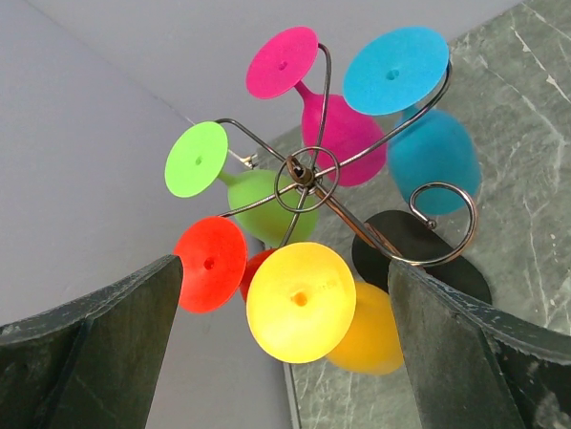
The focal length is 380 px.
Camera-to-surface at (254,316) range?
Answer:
The depth is 9.5 inches.
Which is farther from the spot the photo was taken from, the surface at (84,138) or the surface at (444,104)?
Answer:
The surface at (444,104), I'd say.
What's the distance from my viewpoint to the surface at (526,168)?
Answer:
It's roughly 20.0 inches from the lens.
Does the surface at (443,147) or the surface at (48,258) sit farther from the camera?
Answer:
The surface at (48,258) is deeper.
